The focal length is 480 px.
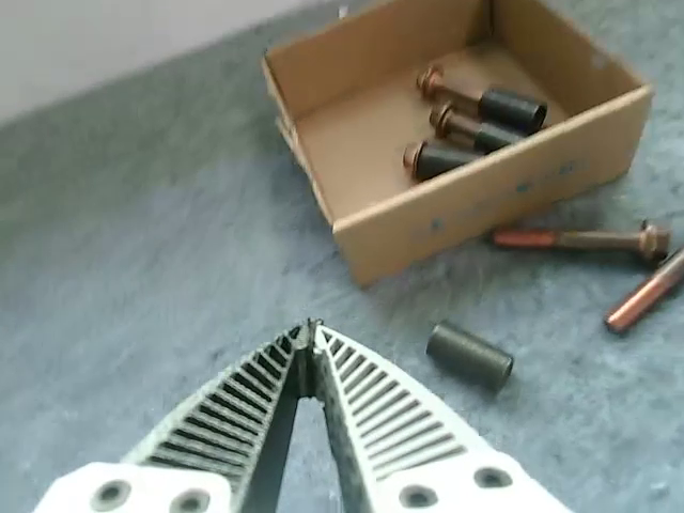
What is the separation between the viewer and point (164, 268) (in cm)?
30.0

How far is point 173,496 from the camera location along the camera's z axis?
70mm

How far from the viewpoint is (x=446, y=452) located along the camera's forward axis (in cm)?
8.3

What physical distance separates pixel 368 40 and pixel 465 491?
0.290 meters

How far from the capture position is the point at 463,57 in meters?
0.323

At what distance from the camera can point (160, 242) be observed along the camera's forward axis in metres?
0.313

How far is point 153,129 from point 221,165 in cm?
8.7

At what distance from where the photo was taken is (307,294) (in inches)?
10.24

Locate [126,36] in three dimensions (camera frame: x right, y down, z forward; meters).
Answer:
(-0.181, -0.185, 0.409)

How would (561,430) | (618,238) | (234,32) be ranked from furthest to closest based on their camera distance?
(234,32), (618,238), (561,430)

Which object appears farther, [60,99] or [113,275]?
[60,99]

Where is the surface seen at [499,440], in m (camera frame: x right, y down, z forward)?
(0.064, 0.075, 0.196)

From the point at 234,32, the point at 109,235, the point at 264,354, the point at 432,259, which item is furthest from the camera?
the point at 234,32

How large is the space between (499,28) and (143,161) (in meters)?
0.268

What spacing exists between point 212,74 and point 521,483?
0.399 meters

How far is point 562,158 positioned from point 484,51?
0.446 ft

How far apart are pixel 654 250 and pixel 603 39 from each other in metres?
0.163

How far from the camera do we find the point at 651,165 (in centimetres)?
24.4

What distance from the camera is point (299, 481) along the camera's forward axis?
0.209 metres

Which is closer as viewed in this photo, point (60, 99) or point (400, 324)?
point (400, 324)

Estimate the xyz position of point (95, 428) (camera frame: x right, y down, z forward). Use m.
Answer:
(-0.128, 0.090, 0.252)

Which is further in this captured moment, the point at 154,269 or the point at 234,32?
the point at 234,32

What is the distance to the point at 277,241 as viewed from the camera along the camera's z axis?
0.940ft
